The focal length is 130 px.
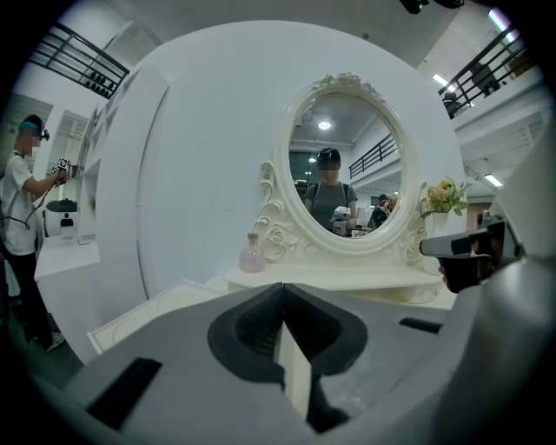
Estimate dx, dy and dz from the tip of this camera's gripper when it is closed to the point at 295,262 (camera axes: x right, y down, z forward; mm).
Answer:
(45, 85, 294)

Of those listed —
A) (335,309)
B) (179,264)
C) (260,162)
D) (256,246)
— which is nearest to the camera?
(335,309)

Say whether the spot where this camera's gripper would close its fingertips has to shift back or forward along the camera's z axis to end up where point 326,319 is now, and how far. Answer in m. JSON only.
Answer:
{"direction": "back", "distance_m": 0.050}

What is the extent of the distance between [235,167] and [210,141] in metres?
0.185

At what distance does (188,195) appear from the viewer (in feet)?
1.577

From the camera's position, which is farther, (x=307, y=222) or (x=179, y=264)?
(x=179, y=264)

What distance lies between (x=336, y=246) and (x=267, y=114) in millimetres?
525

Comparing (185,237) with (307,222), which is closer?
(307,222)

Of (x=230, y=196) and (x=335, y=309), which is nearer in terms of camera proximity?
(x=335, y=309)

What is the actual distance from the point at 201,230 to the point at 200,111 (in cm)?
56.7

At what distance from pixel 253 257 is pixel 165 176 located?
588mm

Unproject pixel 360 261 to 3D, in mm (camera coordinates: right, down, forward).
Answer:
(269, 138, 381)

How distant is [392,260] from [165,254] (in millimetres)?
962

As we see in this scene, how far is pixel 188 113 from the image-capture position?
0.473 m

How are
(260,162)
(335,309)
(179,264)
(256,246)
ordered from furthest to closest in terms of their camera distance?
(179,264) → (260,162) → (256,246) → (335,309)

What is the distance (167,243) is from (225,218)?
0.355 metres

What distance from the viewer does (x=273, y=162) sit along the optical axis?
386 mm

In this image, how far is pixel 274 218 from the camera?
403 millimetres

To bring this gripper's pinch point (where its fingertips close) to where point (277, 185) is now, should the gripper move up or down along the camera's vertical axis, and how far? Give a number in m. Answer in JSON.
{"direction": "up", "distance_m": 0.157}

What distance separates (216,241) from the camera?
0.469m

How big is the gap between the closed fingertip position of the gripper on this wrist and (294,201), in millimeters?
296

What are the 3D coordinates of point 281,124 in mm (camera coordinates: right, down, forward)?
(9, -313, 377)

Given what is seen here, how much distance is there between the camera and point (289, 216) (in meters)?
0.393

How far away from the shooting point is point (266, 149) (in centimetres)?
42.1

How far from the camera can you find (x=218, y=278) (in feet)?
1.422

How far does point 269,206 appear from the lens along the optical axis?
39.9 cm

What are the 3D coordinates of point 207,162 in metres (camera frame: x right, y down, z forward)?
(-0.290, -0.232, 0.465)
